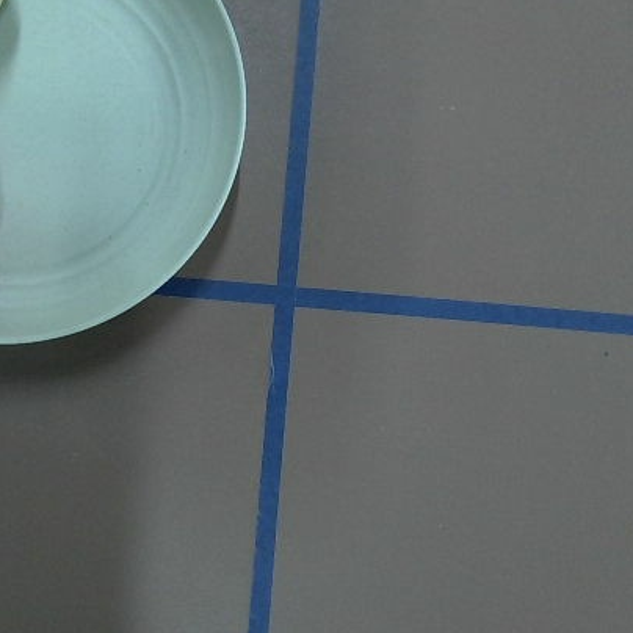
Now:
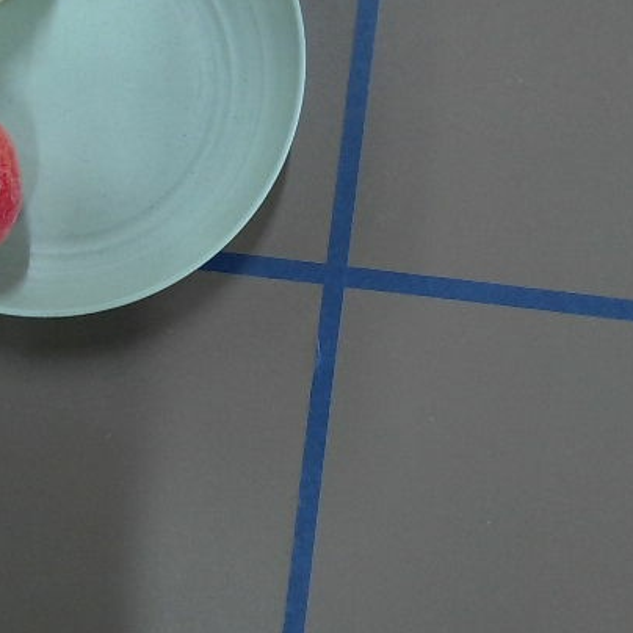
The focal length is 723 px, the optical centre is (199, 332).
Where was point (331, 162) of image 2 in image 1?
[278, 190]
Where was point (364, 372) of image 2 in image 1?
[316, 386]
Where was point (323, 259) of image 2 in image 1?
[274, 281]
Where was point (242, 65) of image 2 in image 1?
[189, 103]
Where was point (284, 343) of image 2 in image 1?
[239, 362]
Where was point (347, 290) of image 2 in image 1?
[297, 310]
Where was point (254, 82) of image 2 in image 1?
[201, 118]
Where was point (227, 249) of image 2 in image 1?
[182, 275]
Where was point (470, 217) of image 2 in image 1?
[411, 236]
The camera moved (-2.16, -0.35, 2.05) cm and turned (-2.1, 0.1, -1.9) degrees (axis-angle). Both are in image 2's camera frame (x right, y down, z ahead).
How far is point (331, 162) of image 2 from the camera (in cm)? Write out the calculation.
Match in image 1: (278, 190)
Lens distortion: small
With the camera's turn undone = (278, 190) rotated by (2.1, -0.1, 1.9) degrees = (282, 165)
Parallax in x = 282 - 331 = -49 px
Pixels from centre = 282 - 199 = 83 px
Depth = (focal length * move right - pixels from centre * move ahead) / parallax = (723 * (-2.16) - 83 * 2.05) / (-49) = (-1561.68 - 170.15) / (-49) = -1731.83 / (-49) = 35.3 cm
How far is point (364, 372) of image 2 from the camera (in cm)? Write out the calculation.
Match in image 1: (316, 386)
Lens distortion: small
With the camera's turn undone = (316, 386) rotated by (2.1, -0.1, 1.9) degrees = (313, 363)
Parallax in x = 313 - 364 = -51 px
Pixels from centre = 313 - 199 = 114 px
Depth = (focal length * move right - pixels from centre * move ahead) / parallax = (723 * (-2.16) - 114 * 2.05) / (-51) = (-1561.68 - 233.7) / (-51) = -1795.38 / (-51) = 35.2 cm
